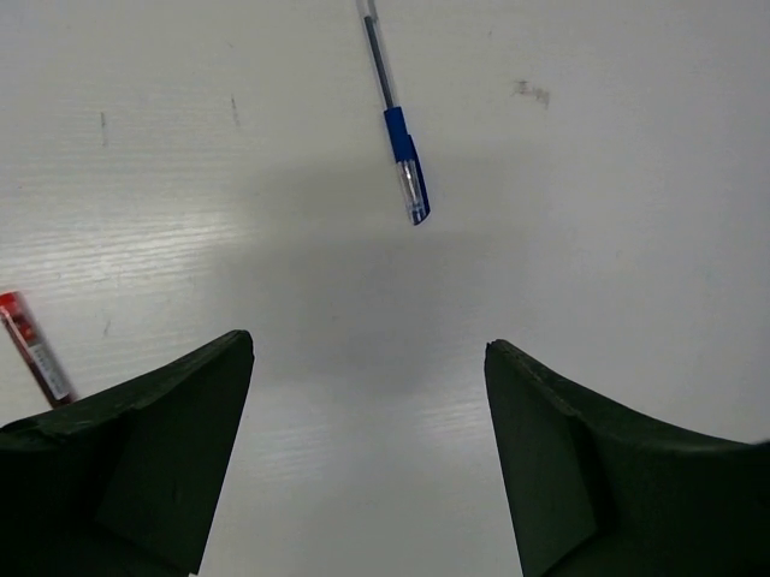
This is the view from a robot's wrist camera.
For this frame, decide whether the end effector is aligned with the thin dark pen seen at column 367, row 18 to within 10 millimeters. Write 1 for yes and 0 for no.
0
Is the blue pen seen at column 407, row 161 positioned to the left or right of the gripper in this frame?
Right
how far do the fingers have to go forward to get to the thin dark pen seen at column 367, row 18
Approx. 195 millimeters
